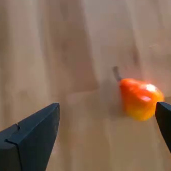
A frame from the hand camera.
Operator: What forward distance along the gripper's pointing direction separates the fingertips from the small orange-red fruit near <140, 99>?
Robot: About 14 mm along the axis.
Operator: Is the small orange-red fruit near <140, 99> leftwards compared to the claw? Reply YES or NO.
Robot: NO.
